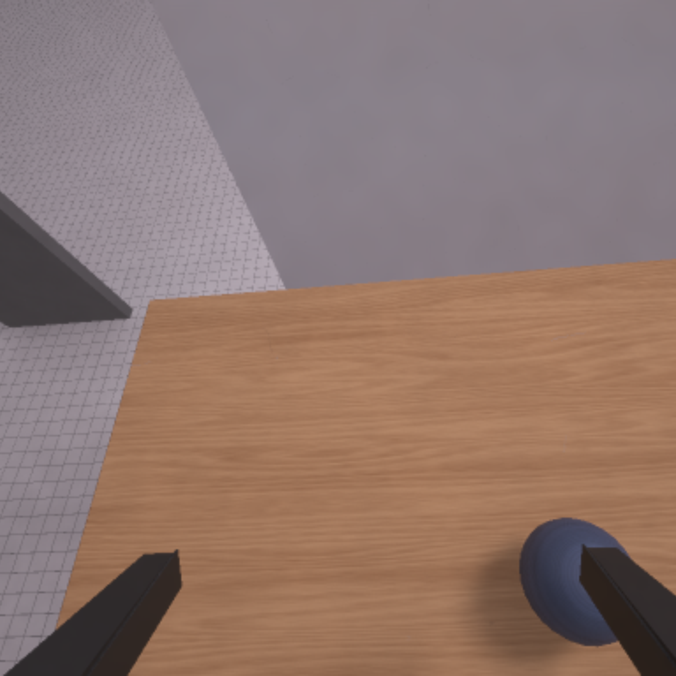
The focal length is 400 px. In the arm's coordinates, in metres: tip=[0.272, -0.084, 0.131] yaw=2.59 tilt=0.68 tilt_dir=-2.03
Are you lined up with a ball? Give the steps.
Ball: pixel (558, 580)
Spot straight below the gripper: (393, 561)
Offset right in the picture ~ 0.056 m
Offset up in the picture ~ -0.005 m
Picture right, in the arm's axes = (cos(yaw), sin(yaw)) = (cos(2.59), sin(2.59)) = (-0.852, 0.524)
Picture up, in the arm's axes = (-sin(yaw), cos(yaw)) = (-0.524, -0.852)
Move = offset right * picture right + offset up * picture up = 0.056 * (-0.852, 0.524) + (-0.005) * (-0.524, -0.852) = (-0.045, 0.034) m
New position = tip + move = (0.272, -0.084) + (-0.045, 0.034) = (0.227, -0.050) m
Distance to move = sqrt((-0.045)**2 + 0.034**2) = 0.056 m
Lined up (within 0.02 m)? 0.056 >= 0.02, so no
